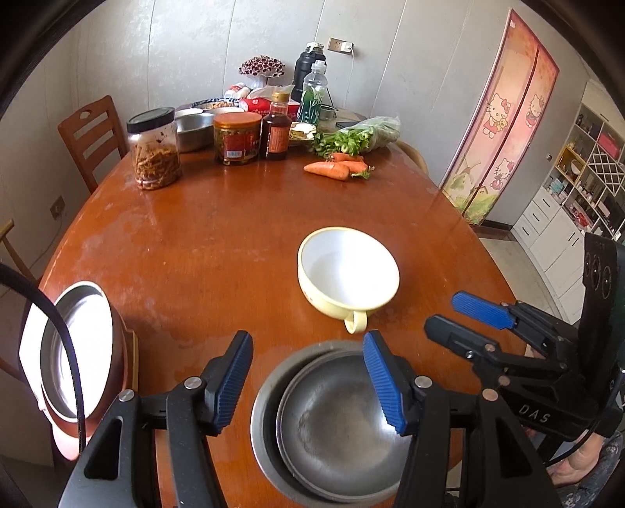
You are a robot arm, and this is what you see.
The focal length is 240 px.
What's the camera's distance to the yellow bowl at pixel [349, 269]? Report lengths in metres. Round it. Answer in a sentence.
The yellow bowl at pixel [349, 269] appears at a camera distance of 0.30 m.
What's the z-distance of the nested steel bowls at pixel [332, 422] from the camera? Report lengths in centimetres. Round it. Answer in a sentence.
The nested steel bowls at pixel [332, 422] has a depth from the camera of 15 cm.
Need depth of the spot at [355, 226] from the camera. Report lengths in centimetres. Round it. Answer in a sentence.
The camera sees the spot at [355, 226] at a depth of 37 cm.
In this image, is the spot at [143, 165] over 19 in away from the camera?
No.
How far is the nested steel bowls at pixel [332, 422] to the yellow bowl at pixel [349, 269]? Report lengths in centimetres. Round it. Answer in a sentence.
The nested steel bowls at pixel [332, 422] and the yellow bowl at pixel [349, 269] are 19 cm apart.
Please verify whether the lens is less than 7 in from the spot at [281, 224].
No.
